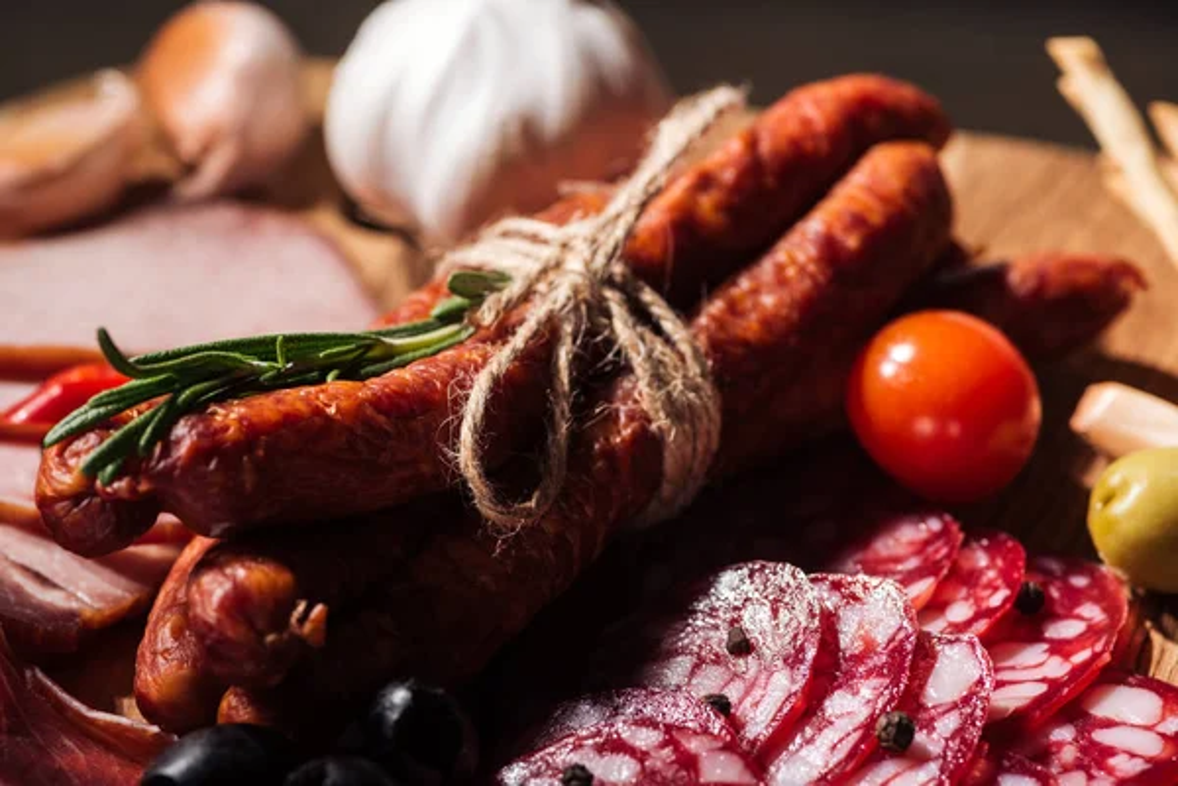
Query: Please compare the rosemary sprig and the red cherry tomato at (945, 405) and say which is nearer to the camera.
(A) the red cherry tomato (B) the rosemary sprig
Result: (B)
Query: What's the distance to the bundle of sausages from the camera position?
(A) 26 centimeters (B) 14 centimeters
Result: (A)
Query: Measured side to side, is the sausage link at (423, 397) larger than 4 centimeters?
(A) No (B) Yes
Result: (A)
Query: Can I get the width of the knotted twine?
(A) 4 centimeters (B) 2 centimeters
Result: (A)
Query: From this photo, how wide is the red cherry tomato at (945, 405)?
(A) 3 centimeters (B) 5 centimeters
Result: (A)
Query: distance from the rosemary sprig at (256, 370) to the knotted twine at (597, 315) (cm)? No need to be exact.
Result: 6 centimeters.
